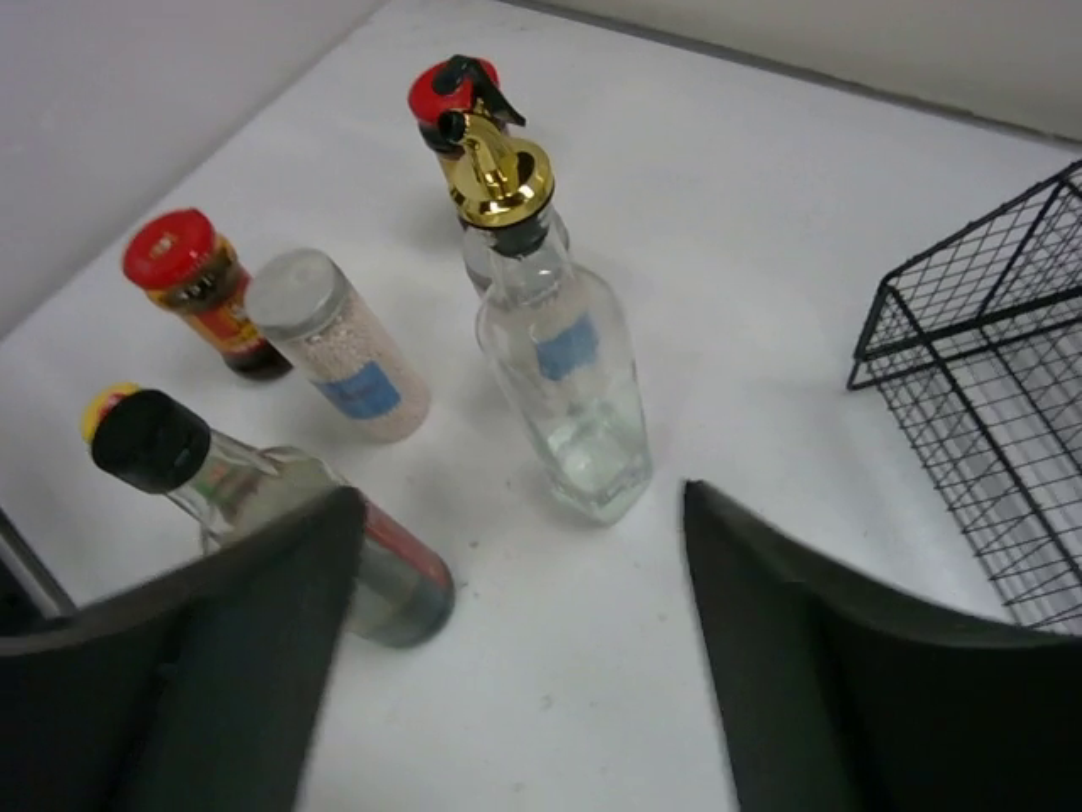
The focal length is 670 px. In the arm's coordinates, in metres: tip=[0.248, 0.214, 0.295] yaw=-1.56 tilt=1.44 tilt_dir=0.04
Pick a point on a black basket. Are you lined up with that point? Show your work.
Black basket: at (971, 337)
Spot straight below the gripper: (637, 699)
Error right in the picture ≈ 0.236 m
Error up in the picture ≈ 0.209 m
Picture right, in the arm's axes = (cos(yaw), sin(yaw)) = (cos(-1.56), sin(-1.56)) = (0.011, -1.000)
Picture up, in the arm's axes = (-sin(yaw), cos(yaw)) = (1.000, 0.011)
Move = error right × picture right + error up × picture up = 0.236 × (0.011, -1.000) + 0.209 × (1.000, 0.011) = (0.212, -0.234) m
New position = tip + move = (0.248, 0.214) + (0.212, -0.234) = (0.460, -0.020) m
Distance to move = √(0.212² + (-0.234)²) = 0.316 m
Lined up (within 0.02 m)? 0.316 ≥ 0.02, so no
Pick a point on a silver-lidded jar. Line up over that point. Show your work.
Silver-lidded jar: at (306, 308)
Spot straight below the gripper: (637, 699)
Error right in the picture ≈ -0.153 m
Error up in the picture ≈ 0.181 m
Picture right, in the arm's axes = (cos(yaw), sin(yaw)) = (cos(-1.56), sin(-1.56)) = (0.011, -1.000)
Picture up, in the arm's axes = (-sin(yaw), cos(yaw)) = (1.000, 0.011)
Move = error right × picture right + error up × picture up = -0.153 × (0.011, -1.000) + 0.181 × (1.000, 0.011) = (0.179, 0.155) m
New position = tip + move = (0.248, 0.214) + (0.179, 0.155) = (0.427, 0.369) m
Distance to move = √(0.179² + 0.155²) = 0.237 m
Already lined up (within 0.02 m)? 0.237 ≥ 0.02, so no
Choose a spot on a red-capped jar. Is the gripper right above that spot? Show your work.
Red-capped jar: at (181, 263)
Spot straight below the gripper: (637, 699)
Error right in the picture ≈ -0.262 m
Error up in the picture ≈ 0.250 m
Picture right, in the arm's axes = (cos(yaw), sin(yaw)) = (cos(-1.56), sin(-1.56)) = (0.011, -1.000)
Picture up, in the arm's axes = (-sin(yaw), cos(yaw)) = (1.000, 0.011)
Move = error right × picture right + error up × picture up = -0.262 × (0.011, -1.000) + 0.250 × (1.000, 0.011) = (0.247, 0.265) m
New position = tip + move = (0.248, 0.214) + (0.247, 0.265) = (0.495, 0.479) m
Distance to move = √(0.247² + 0.265²) = 0.362 m
Lined up (within 0.02 m)? 0.362 ≥ 0.02, so no
